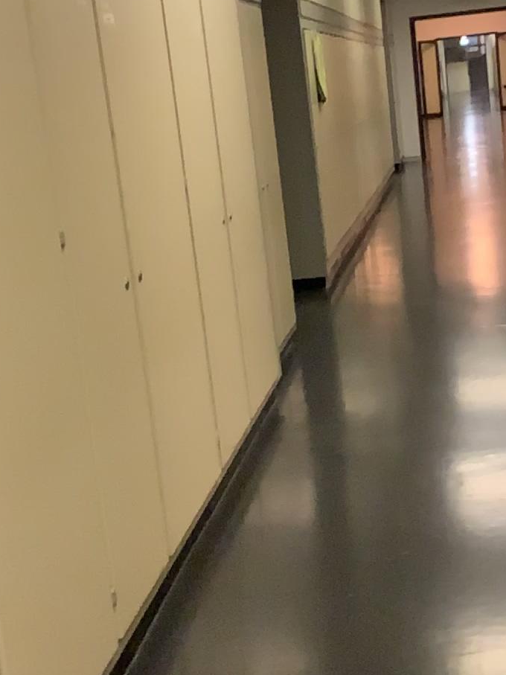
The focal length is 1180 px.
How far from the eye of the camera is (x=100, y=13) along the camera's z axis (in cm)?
313

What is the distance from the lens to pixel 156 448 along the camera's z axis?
3.39m

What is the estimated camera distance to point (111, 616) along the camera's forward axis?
295cm

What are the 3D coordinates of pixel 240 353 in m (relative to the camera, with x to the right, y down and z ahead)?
(-0.05, 0.06, 4.76)

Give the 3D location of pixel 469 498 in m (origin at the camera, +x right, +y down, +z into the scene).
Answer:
(0.72, 0.54, 3.90)

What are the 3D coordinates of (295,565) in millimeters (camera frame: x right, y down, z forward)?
(131, 681, 3563)

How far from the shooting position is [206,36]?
14.6 ft

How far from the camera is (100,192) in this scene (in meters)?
3.00

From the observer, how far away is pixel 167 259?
11.7ft

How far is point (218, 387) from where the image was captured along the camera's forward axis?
14.0 feet

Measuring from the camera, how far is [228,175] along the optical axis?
466cm

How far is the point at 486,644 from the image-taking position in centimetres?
294
